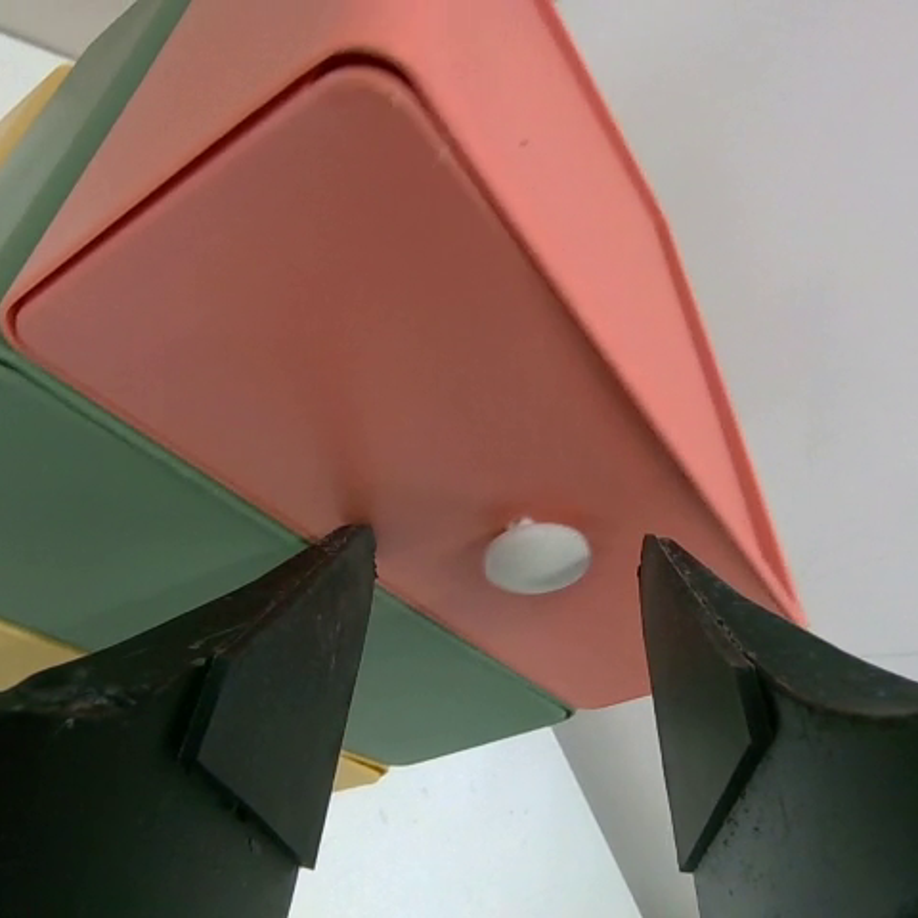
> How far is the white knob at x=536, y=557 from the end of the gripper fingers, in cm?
Around 0.8 cm
